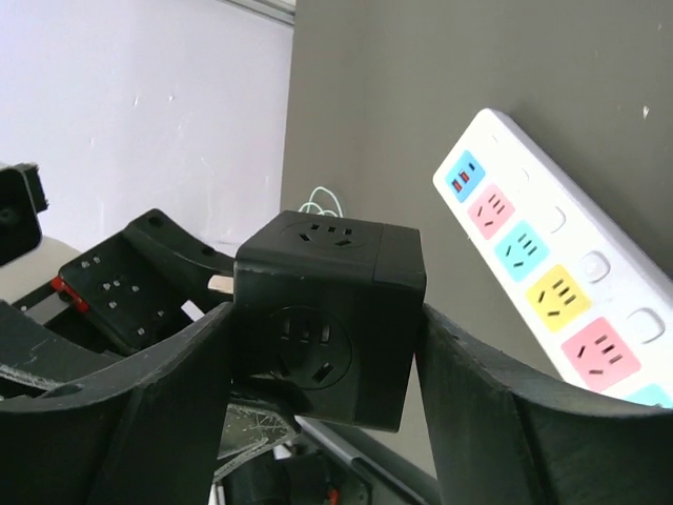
The camera is separated from pixel (x=498, y=469) by 0.07m.
In camera coordinates, pixel (x=77, y=365) has a depth of 0.14m.
The distance from the camera to pixel (x=559, y=262) is 0.26m.
